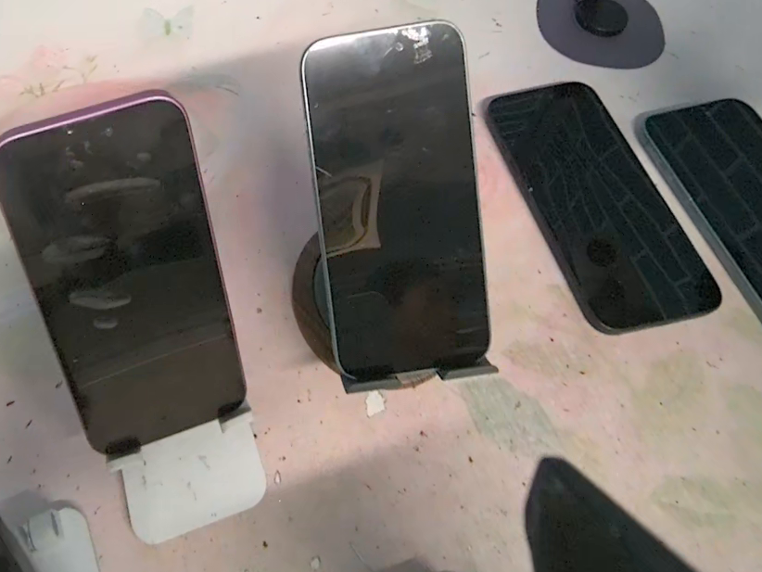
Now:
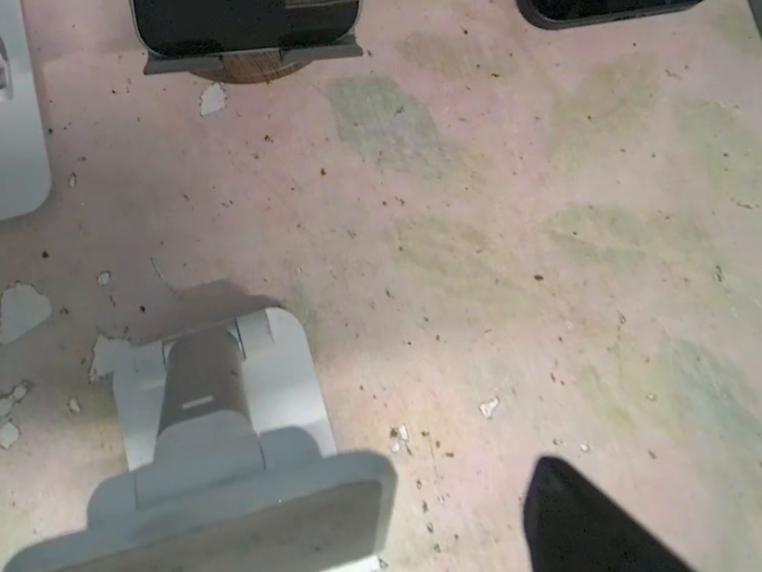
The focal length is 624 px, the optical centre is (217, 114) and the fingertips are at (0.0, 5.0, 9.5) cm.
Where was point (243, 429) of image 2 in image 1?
out of view
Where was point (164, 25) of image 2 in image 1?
[358, 357]
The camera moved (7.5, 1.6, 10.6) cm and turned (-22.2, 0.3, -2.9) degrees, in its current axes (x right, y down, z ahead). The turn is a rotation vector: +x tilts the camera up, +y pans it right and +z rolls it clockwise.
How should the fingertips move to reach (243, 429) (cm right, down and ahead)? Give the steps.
Match in image 1: out of view, so can't triangulate
Estimated depth ≈ 12.7 cm
Right of the camera ≈ 0.5 cm
Down from the camera ≈ 6.0 cm
From the fingertips = (right, down, depth) - fingertips = (0.5, 6.0, 12.7) - (0.0, 5.0, 9.5) = (0.5, 1.0, 3.2) cm
Between the fingers? no
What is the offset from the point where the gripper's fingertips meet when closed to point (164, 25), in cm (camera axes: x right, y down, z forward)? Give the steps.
Match in image 1: (358, 357)
Lens distortion: small
Corrected for the turn = (358, 357) rotated by (22.2, -0.3, 2.9) degrees = (339, 110)
Parallax in x = 339 - 164 = 175 px
Pixels from centre = 339 - 217 = 122 px
Depth = (focal length * move right - pixels from centre * move ahead) / parallax = (624 * 7.5 - 122 * 10.6) / 175 = (4680 - 1293.2) / 175 = 3386.8 / 175 = 19.4 cm
Right of the camera ≈ -1.6 cm
Down from the camera ≈ -2.6 cm
From the fingertips = (right, down, depth) - fingertips = (-1.6, -2.6, 19.4) - (0.0, 5.0, 9.5) = (-1.6, -7.6, 9.9) cm
Between the fingers? no
